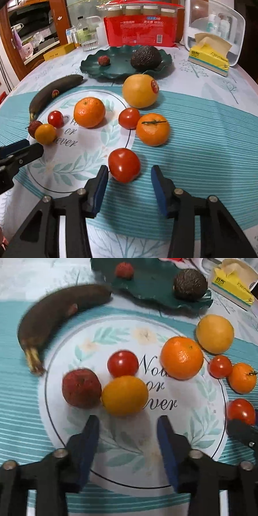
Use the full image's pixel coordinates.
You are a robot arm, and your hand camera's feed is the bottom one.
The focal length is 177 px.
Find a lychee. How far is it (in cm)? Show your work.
Location: (81, 387)
Endpoints: (61, 388), (101, 388)
Span in pixels = 101 − 61 = 40 px
Real span ≈ 3.0 cm
Depth = focal length × real span ÷ span in pixels = 177 × 3.0 ÷ 40 = 13.3 cm
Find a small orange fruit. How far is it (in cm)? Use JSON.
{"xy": [124, 395], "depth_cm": 12.6}
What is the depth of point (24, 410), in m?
0.126
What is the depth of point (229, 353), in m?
0.238
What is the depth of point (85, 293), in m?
0.189
